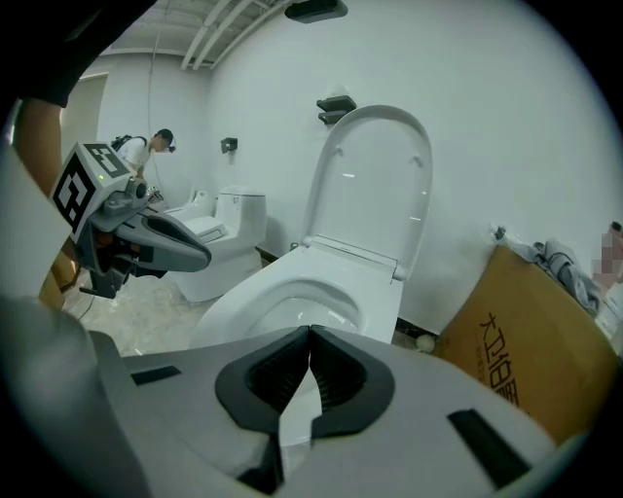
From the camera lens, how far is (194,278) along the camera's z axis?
2.285 feet

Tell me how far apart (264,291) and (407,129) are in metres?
0.63

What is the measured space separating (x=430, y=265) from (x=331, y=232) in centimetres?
46.9

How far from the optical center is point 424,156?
318mm

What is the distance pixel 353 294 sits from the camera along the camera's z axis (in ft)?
1.18

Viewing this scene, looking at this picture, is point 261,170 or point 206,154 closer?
point 261,170

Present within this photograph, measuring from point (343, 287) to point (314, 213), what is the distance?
0.29 metres

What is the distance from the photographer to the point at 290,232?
1010mm

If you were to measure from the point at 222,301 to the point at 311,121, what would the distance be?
938 mm

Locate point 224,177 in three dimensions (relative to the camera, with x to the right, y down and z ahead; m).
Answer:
(-1.007, -0.842, 1.440)

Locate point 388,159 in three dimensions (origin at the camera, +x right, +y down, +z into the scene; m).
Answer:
(0.237, -0.283, 0.379)

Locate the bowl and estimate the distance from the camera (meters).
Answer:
(303, 302), 0.457 meters

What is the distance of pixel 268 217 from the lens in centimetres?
111.8

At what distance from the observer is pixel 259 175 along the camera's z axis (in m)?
1.05

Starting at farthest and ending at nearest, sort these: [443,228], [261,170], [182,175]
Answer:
[182,175] → [261,170] → [443,228]

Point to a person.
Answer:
(147, 151)

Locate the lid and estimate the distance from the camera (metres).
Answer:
[375, 180], 0.413 metres

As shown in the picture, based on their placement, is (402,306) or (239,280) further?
(239,280)

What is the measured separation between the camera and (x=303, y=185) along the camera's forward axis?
0.83 m

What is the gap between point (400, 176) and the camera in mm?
373
